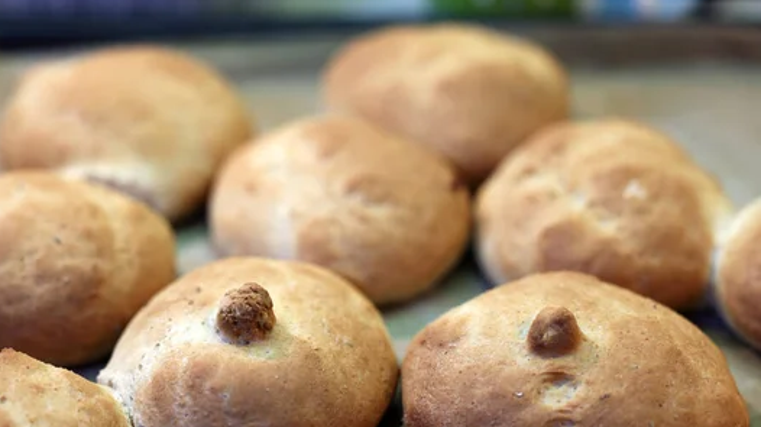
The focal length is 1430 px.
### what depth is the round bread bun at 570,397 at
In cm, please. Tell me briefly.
About 42.1 centimetres.

